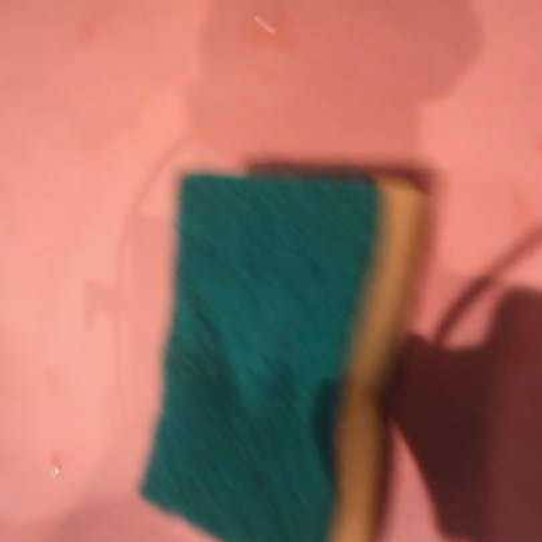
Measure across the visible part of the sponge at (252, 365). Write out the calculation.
Physical size ~ 6.8 cm
Edges: (165, 355), (383, 382)
Size in pixels = sqrt((383 - 165)**2 + (382 - 355)**2) = 220 px
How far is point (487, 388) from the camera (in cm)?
16.2
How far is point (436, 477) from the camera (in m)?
0.169
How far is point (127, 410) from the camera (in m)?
0.242
